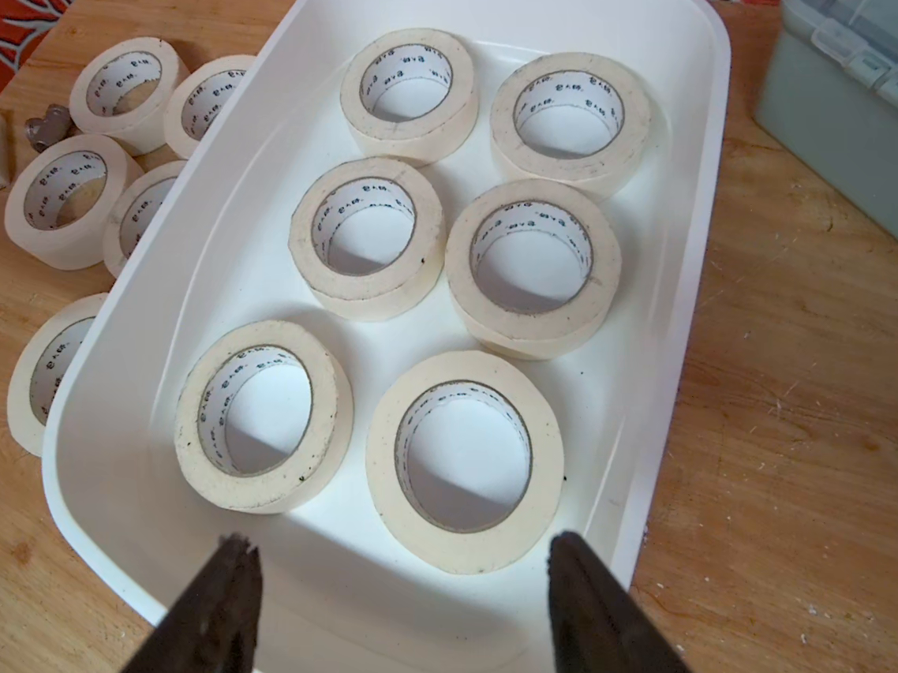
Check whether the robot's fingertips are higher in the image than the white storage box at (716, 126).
no
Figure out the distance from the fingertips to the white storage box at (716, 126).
31.3 centimeters
